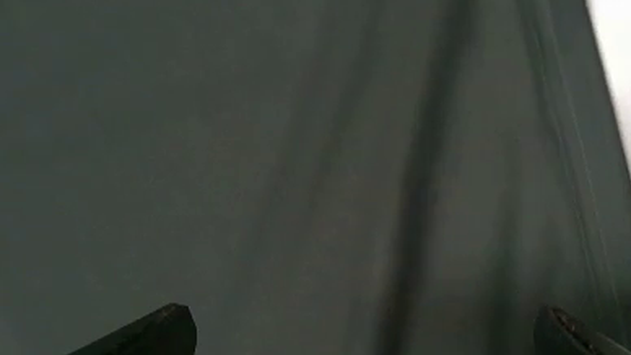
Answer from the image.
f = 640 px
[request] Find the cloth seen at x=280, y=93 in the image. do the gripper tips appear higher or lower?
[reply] The gripper tips are lower in the image.
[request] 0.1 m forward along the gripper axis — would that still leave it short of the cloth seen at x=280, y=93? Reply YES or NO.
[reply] YES
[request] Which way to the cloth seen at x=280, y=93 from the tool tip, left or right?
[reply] Left for the cloth seen at x=280, y=93.
